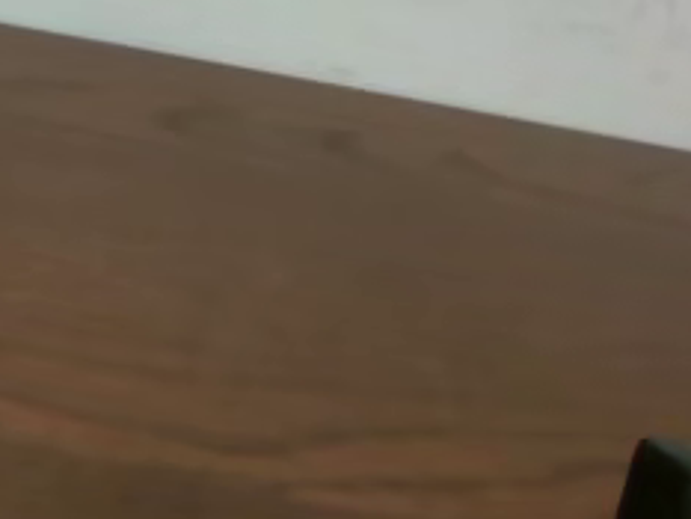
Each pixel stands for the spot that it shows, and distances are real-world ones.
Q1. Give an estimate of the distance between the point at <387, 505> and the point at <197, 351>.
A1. approximately 9.0 cm

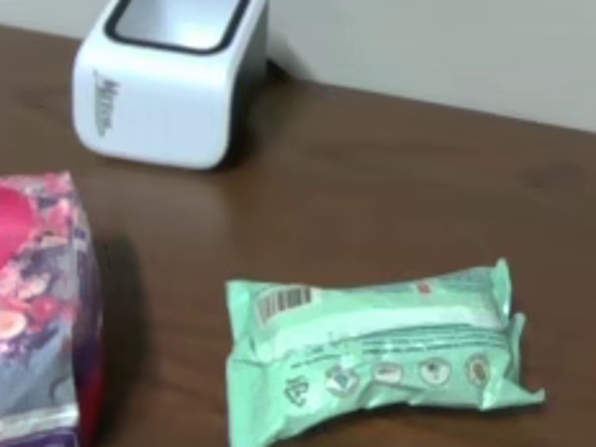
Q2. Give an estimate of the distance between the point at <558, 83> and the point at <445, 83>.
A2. approximately 8.2 cm

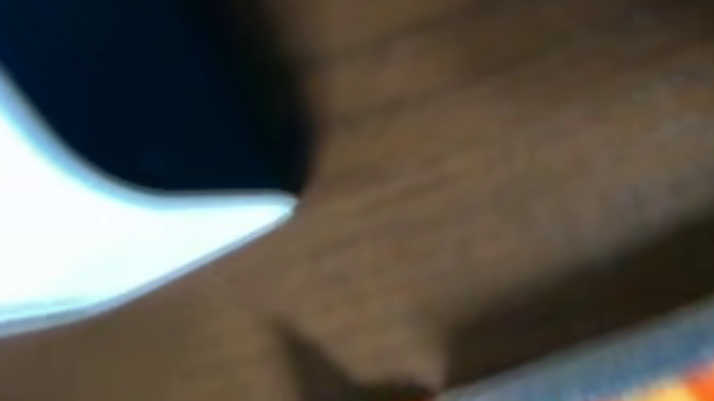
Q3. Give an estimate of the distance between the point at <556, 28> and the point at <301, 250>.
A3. approximately 7.6 cm

